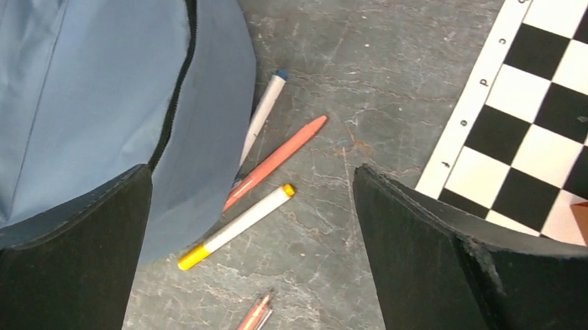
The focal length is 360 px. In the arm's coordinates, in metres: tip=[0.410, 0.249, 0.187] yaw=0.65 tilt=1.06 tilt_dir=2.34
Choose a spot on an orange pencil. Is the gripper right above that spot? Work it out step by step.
Orange pencil: pixel (288, 149)
Going straight down, the gripper lands at: (295, 179)
Offset right in the picture ≈ -0.005 m
Offset up in the picture ≈ 0.026 m
Picture right, in the arm's axes = (cos(yaw), sin(yaw)) = (cos(0.65), sin(0.65)) = (0.796, 0.605)
Picture up, in the arm's axes = (-sin(yaw), cos(yaw)) = (-0.605, 0.796)
Move = offset right * picture right + offset up * picture up = -0.005 * (0.796, 0.605) + 0.026 * (-0.605, 0.796) = (-0.020, 0.018) m
New position = tip + move = (0.410, 0.249) + (-0.020, 0.018) = (0.390, 0.267) m
Length of the move = sqrt((-0.020)^2 + 0.018^2) = 0.027 m
Lined up (within 0.02 m)? 0.027 >= 0.02, so no
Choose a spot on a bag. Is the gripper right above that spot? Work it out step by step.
Bag: pixel (78, 61)
Going straight down, the gripper lands at: (295, 179)
Offset right in the picture ≈ -0.175 m
Offset up in the picture ≈ 0.098 m
Picture right, in the arm's axes = (cos(yaw), sin(yaw)) = (cos(0.65), sin(0.65)) = (0.796, 0.605)
Picture up, in the arm's axes = (-sin(yaw), cos(yaw)) = (-0.605, 0.796)
Move = offset right * picture right + offset up * picture up = -0.175 * (0.796, 0.605) + 0.098 * (-0.605, 0.796) = (-0.199, -0.028) m
New position = tip + move = (0.410, 0.249) + (-0.199, -0.028) = (0.211, 0.221) m
Length of the move = sqrt((-0.199)^2 + (-0.028)^2) = 0.201 m
Lined up (within 0.02 m)? 0.201 >= 0.02, so no
